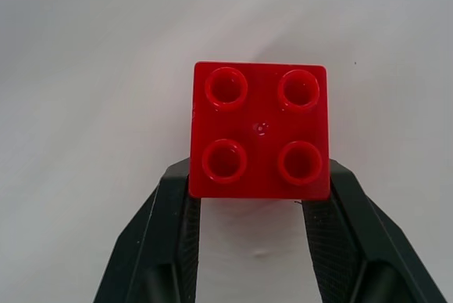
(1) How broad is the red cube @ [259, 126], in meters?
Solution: 0.033 m
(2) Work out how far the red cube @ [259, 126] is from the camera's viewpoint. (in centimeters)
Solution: 7.3 cm
